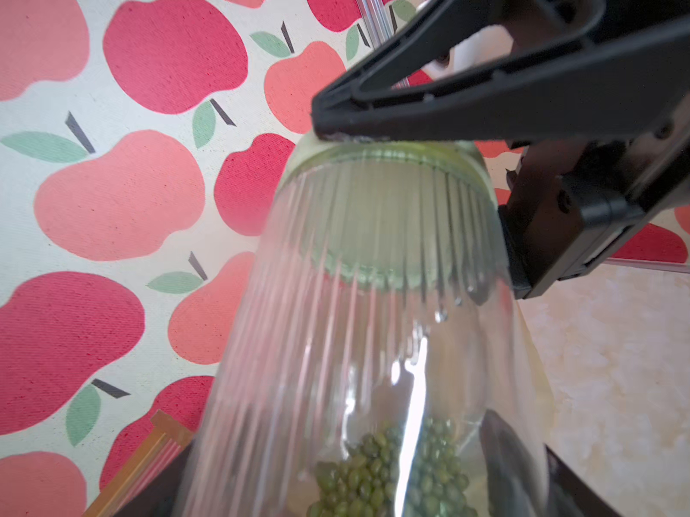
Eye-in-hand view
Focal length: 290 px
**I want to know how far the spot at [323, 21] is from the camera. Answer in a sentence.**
The camera is separated from the spot at [323, 21] by 552 millimetres.

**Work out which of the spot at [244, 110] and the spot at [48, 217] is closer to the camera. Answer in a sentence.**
In this photo, of the spot at [244, 110] and the spot at [48, 217], the one closer to the camera is the spot at [48, 217].

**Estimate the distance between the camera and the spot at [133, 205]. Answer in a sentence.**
Seen from the camera, the spot at [133, 205] lies at a depth of 411 millimetres.

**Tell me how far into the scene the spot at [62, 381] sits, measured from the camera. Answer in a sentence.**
The camera sees the spot at [62, 381] at a depth of 375 millimetres.

